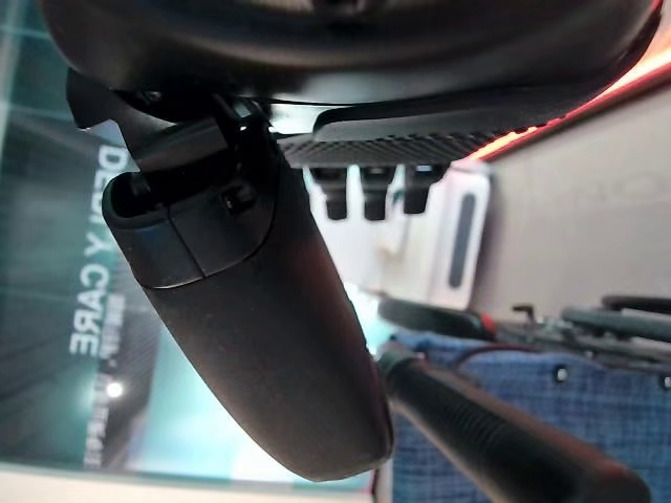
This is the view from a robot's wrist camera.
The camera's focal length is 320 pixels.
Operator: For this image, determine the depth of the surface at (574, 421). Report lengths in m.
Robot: 0.247
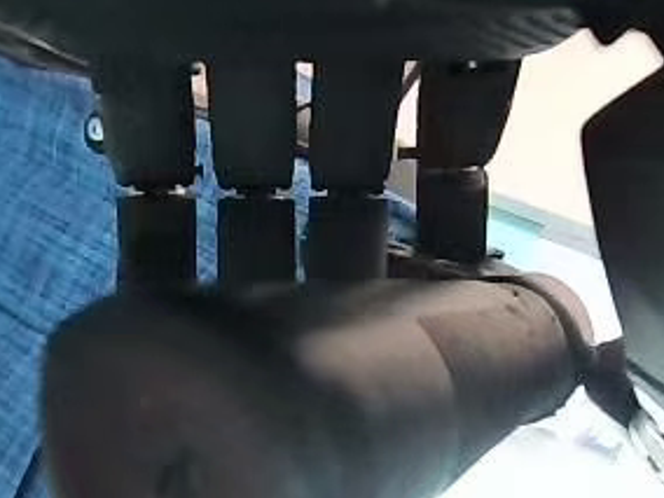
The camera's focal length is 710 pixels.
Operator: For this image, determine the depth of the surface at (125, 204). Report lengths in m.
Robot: 0.138
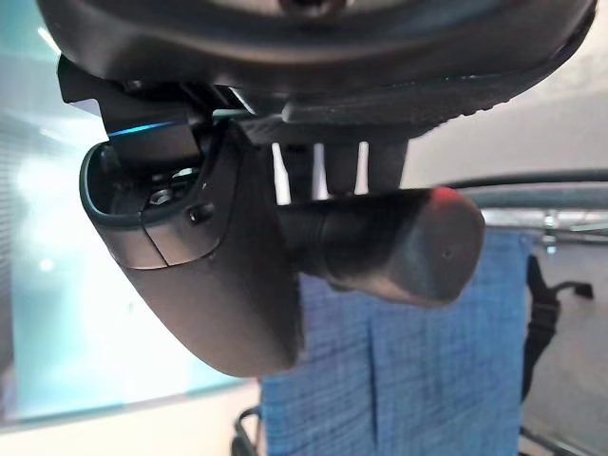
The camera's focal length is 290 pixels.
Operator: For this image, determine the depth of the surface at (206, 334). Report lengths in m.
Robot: 0.074
